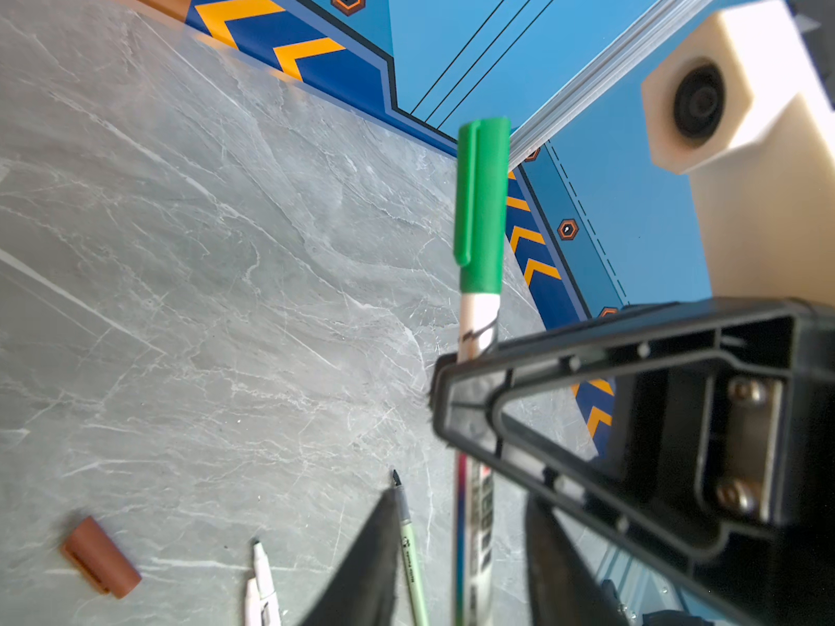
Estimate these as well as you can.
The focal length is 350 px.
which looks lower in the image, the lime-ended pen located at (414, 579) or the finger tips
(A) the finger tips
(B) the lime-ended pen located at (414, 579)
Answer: B
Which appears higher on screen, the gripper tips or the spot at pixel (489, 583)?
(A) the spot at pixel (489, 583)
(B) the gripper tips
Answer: B
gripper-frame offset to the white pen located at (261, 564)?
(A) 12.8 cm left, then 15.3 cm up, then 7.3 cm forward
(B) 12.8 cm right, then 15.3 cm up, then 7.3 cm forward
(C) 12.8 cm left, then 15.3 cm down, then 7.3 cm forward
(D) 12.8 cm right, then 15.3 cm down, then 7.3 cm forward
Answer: C
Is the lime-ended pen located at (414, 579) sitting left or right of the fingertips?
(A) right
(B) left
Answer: B
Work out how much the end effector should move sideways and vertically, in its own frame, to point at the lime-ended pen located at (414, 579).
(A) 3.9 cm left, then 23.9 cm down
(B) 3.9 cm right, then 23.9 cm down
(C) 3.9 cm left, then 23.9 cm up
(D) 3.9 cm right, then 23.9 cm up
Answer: A
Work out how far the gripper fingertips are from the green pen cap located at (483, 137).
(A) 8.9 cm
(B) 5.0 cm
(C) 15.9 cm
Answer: A
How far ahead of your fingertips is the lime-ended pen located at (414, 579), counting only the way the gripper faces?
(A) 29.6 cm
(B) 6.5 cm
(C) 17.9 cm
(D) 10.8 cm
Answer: D
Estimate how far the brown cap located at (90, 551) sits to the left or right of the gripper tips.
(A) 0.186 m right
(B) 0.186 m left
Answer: B
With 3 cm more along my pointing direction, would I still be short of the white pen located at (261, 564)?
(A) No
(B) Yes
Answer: B
